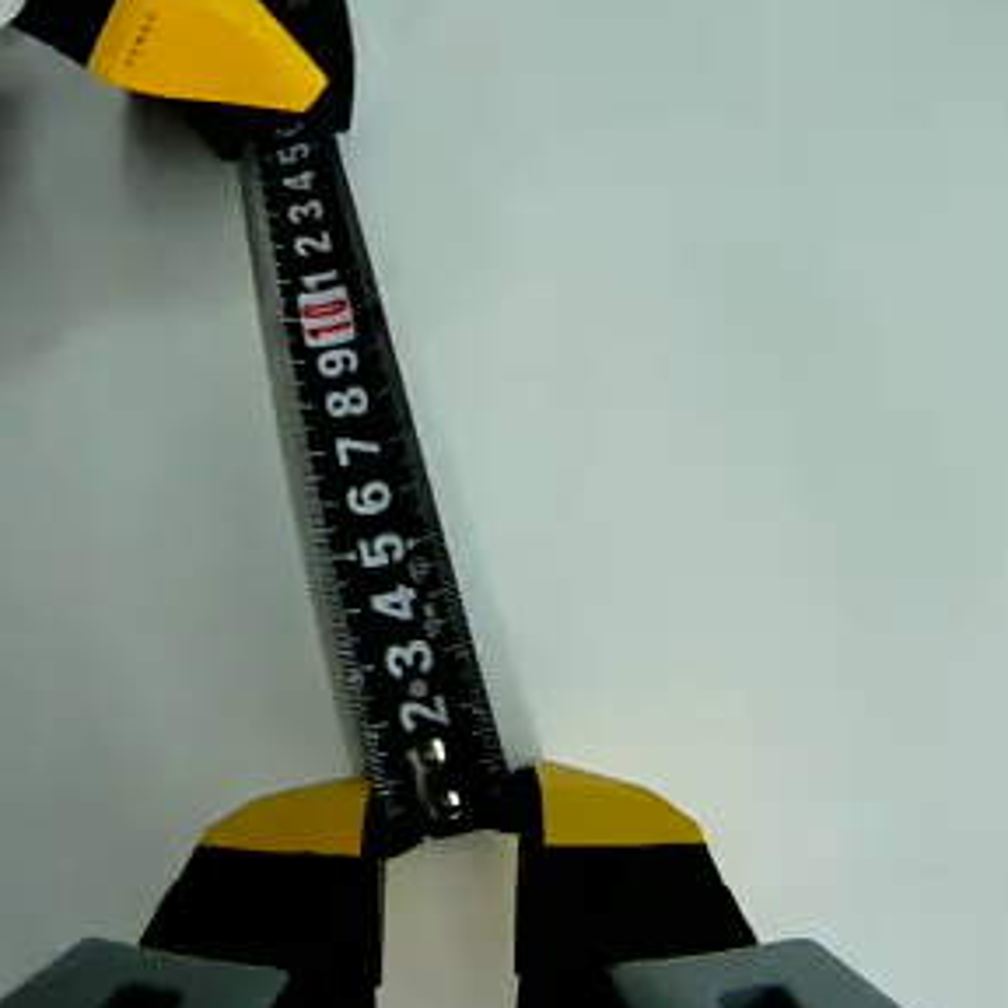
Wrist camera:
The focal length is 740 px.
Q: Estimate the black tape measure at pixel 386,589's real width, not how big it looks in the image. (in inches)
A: 0.8 in
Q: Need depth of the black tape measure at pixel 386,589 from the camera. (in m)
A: 0.119 m
